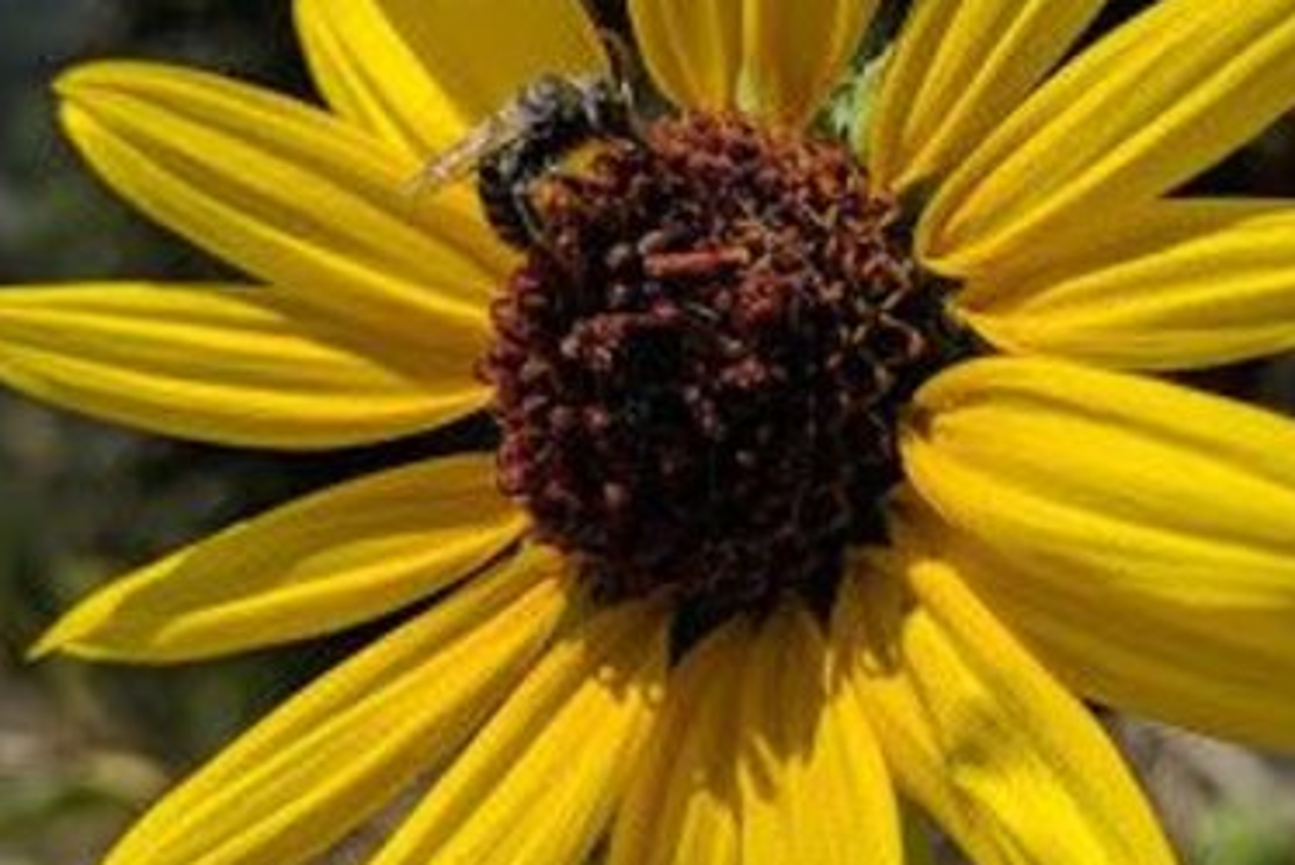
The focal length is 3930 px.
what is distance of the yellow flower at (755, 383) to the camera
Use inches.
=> 8
